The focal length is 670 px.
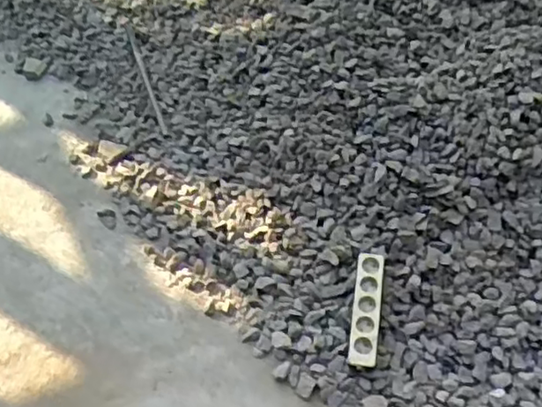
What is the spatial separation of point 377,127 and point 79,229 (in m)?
0.798

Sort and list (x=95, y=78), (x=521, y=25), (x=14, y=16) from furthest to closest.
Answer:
(x=14, y=16) → (x=95, y=78) → (x=521, y=25)

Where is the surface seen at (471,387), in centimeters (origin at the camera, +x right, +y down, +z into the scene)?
(43.7, 39.9, 147.2)

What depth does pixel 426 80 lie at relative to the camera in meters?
1.644

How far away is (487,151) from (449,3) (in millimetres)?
396

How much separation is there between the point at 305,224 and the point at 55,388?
0.676 metres

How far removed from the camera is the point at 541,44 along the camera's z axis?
1602 mm

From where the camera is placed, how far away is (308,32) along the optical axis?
5.802 feet

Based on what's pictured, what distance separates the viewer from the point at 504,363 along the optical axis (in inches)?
58.84

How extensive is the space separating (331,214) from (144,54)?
89.1cm

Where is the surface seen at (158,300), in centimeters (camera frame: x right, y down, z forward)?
(-26.6, 22.8, 157.7)

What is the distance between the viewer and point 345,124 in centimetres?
166.7

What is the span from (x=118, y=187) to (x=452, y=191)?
86.4 centimetres

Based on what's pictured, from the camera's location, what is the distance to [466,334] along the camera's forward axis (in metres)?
1.512

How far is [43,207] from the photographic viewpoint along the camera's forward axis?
5.749 ft

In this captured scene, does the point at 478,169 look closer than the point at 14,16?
Yes

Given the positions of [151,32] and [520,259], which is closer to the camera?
[520,259]

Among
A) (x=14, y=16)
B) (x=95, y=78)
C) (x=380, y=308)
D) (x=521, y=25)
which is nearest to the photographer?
(x=380, y=308)

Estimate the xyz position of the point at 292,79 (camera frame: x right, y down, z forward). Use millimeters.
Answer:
(55, -324, 1764)

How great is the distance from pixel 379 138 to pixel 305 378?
1.951 feet

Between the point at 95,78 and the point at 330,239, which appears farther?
the point at 95,78

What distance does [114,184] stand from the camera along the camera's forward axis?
180.4 cm

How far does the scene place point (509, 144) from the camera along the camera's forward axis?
61.51 inches
